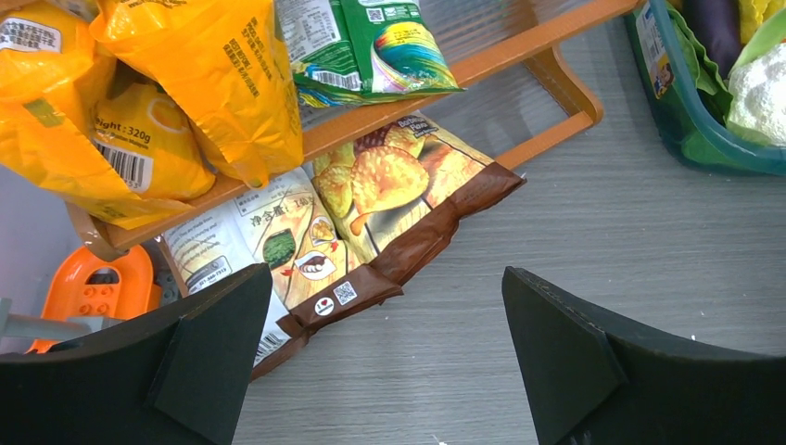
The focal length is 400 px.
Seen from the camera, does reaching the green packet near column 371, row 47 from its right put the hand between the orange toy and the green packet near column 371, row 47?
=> no
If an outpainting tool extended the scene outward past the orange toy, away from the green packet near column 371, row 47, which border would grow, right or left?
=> left
